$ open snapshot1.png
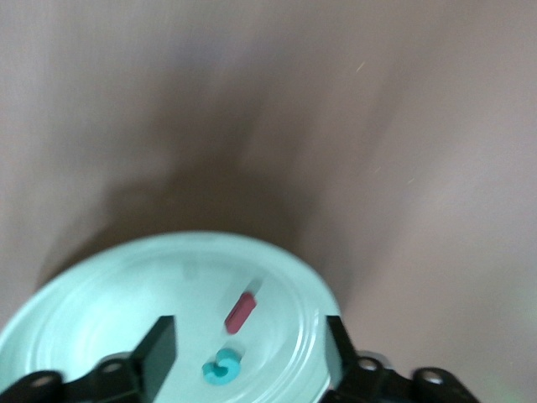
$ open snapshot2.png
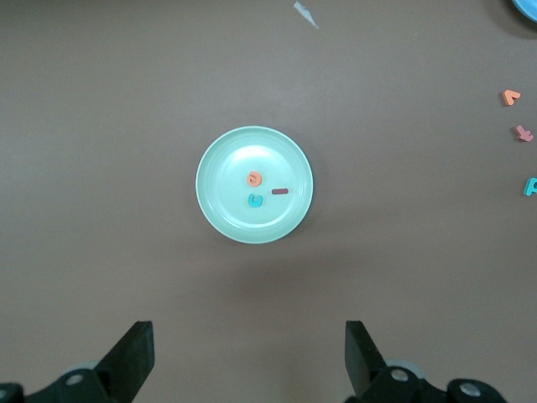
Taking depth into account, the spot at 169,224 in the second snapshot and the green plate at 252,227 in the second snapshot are 0.152 m apart.
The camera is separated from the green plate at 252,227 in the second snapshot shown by 0.573 m.
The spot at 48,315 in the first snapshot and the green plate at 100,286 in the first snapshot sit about 0.028 m from each other.
